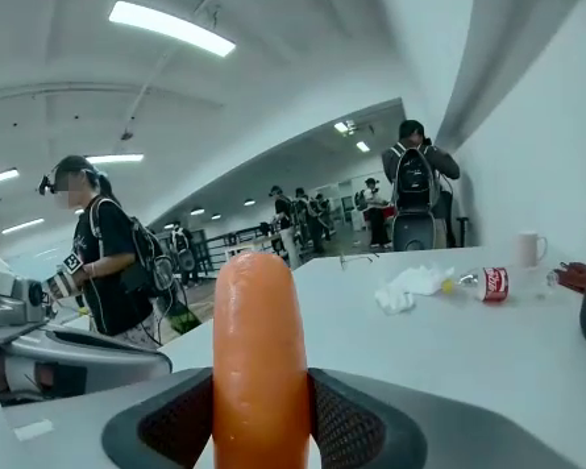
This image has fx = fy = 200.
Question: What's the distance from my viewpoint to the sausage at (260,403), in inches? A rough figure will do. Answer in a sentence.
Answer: The sausage at (260,403) sits 3 inches from the camera.

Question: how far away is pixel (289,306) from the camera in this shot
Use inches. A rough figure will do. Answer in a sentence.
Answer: Pixel (289,306) has a depth from the camera of 4 inches.

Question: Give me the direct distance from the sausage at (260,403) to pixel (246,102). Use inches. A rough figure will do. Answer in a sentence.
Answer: Measured point to point, the sausage at (260,403) and pixel (246,102) are 129 inches apart.

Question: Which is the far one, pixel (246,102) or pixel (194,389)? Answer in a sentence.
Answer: Between pixel (194,389) and pixel (246,102), the one that lies farther from the camera is pixel (246,102).

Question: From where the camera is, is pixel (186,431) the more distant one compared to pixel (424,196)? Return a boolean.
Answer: false

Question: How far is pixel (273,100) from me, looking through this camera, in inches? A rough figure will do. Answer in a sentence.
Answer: In camera coordinates, pixel (273,100) has a depth of 95 inches.

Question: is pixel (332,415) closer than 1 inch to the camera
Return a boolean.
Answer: false

